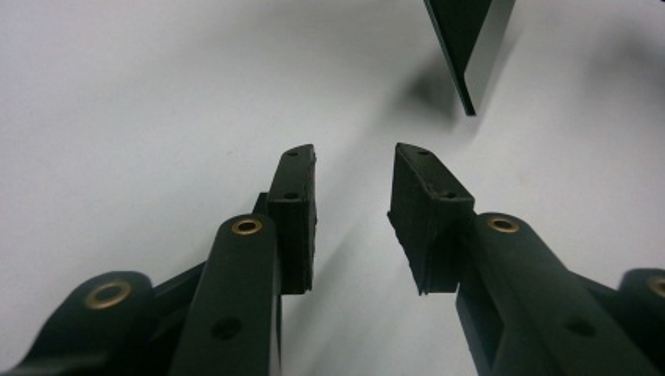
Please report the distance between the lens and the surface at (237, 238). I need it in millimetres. about 71 mm
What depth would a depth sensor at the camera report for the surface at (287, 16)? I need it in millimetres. about 231 mm
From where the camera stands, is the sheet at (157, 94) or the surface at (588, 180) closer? the sheet at (157, 94)
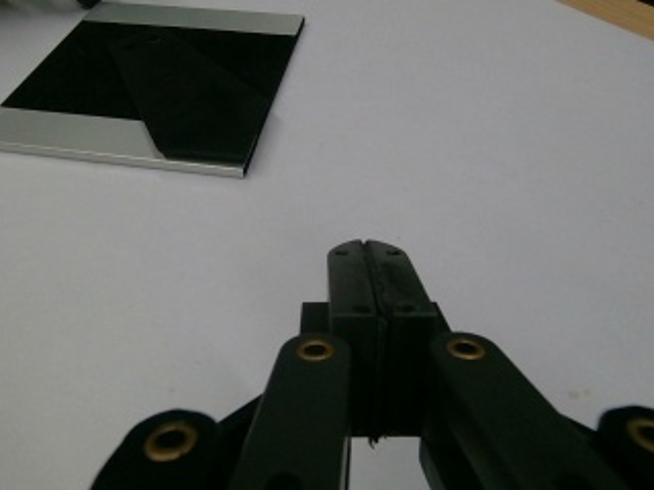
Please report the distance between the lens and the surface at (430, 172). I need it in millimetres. about 229 mm
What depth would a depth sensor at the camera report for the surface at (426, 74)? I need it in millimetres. about 279 mm
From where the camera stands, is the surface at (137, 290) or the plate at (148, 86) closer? the surface at (137, 290)
